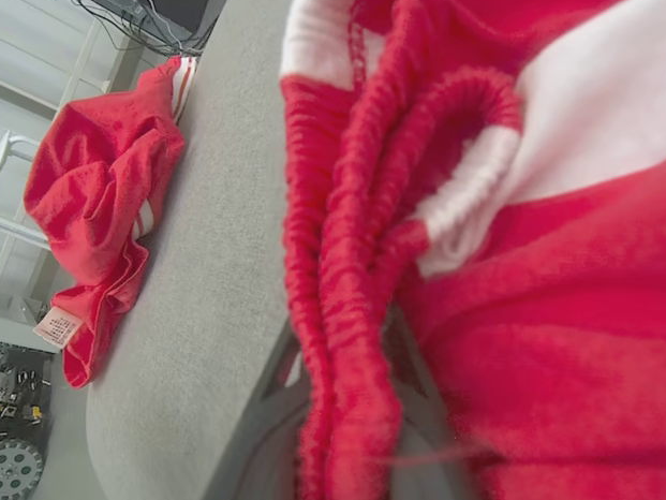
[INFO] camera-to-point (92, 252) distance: 33.6 cm
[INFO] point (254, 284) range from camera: 22.8 cm
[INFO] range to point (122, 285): 35.9 cm
